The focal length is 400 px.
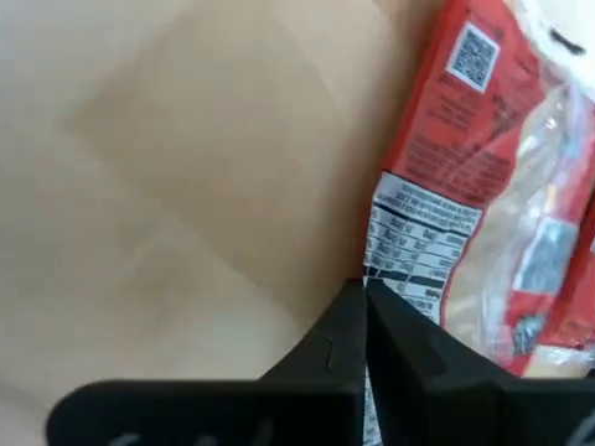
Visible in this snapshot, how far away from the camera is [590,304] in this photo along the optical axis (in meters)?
0.176

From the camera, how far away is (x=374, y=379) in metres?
0.088

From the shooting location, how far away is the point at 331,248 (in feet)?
0.380

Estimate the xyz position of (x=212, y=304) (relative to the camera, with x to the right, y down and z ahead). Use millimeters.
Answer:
(-21, 20, 102)

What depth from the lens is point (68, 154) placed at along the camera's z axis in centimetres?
7.9

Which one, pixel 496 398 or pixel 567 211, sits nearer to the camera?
pixel 496 398

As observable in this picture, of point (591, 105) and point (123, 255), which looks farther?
point (591, 105)

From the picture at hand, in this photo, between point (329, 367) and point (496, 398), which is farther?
point (329, 367)

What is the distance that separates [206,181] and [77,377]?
0.052 meters

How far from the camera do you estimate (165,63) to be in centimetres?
8.2

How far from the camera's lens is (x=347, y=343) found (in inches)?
2.71

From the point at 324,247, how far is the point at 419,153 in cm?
3.8

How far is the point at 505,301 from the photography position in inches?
6.15

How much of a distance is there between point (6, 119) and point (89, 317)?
0.137 ft

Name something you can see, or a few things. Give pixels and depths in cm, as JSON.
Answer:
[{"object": "packet", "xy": [480, 186], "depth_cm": 12.5}]

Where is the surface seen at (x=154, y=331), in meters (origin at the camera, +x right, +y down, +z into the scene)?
(-0.033, 0.025, 0.097)

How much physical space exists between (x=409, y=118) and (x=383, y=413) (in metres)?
0.075

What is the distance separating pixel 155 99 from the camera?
83 millimetres
